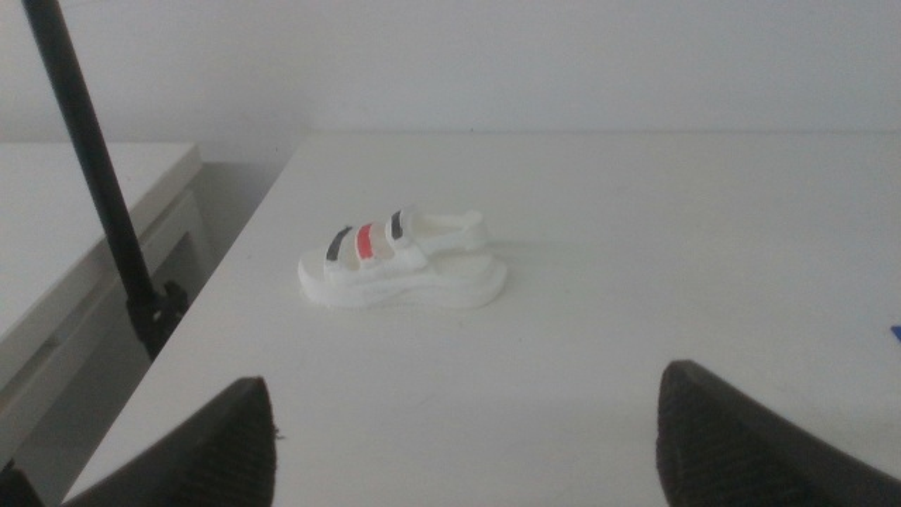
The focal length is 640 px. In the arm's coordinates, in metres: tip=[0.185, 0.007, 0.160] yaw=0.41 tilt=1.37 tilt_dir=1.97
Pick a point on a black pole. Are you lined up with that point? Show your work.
Black pole: at (99, 183)
Spot straight below the gripper: below the image
Offset right in the image ~ -0.238 m
Offset up in the image ~ 0.307 m
Image right, in the arm's axes = (cos(yaw), sin(yaw)) = (cos(0.41), sin(0.41)) = (0.917, 0.399)
Image up, in the arm's axes = (-sin(yaw), cos(yaw)) = (-0.399, 0.917)
Move = offset right * image right + offset up * image up = -0.238 * (0.917, 0.399) + 0.307 * (-0.399, 0.917) = (-0.341, 0.187) m
New position = tip + move = (0.185, 0.007) + (-0.341, 0.187) = (-0.156, 0.194) m
Length of the move = sqrt((-0.341)**2 + 0.187**2) = 0.389 m
Lined up (within 0.02 m)? 0.389 >= 0.02, so no
